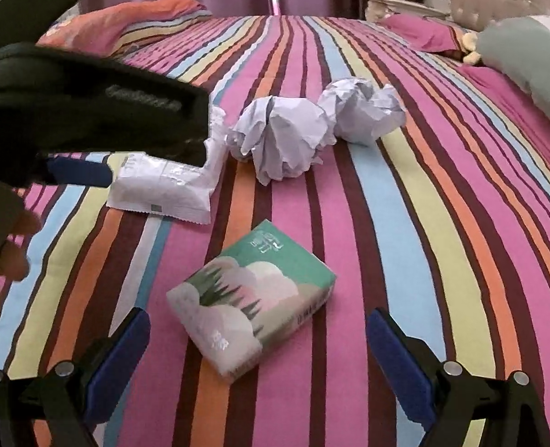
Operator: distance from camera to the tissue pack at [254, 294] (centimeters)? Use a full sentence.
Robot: From the viewpoint of this photo, the tissue pack at [254, 294] is 12.4 cm away.
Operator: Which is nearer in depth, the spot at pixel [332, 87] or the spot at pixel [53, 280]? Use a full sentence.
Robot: Of the spot at pixel [53, 280] and the spot at pixel [332, 87], the one nearer the lens is the spot at pixel [53, 280].
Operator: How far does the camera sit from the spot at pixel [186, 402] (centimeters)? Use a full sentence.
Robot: Along the camera's viewing axis, the spot at pixel [186, 402] is 10.9 cm out.
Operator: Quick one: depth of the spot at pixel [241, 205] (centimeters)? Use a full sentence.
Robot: The spot at pixel [241, 205] appears at a camera distance of 19.4 cm.
